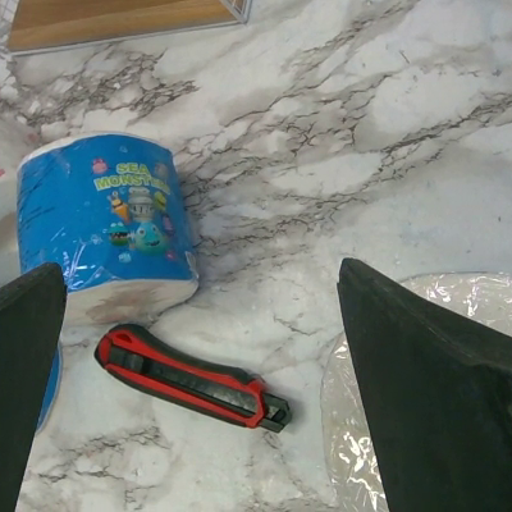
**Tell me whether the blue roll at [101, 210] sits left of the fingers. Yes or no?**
Yes

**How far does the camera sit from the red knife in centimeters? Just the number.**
31.8

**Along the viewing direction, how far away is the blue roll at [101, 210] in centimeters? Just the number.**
29.6

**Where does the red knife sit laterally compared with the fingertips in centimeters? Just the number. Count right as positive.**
1.0

